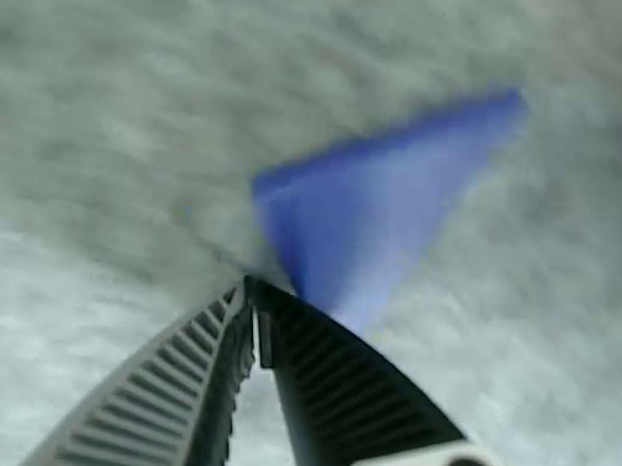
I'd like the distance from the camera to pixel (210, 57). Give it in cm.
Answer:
9.9
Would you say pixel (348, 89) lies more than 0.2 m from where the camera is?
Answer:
No.
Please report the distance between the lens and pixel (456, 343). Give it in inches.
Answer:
5.8
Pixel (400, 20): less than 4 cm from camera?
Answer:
No.
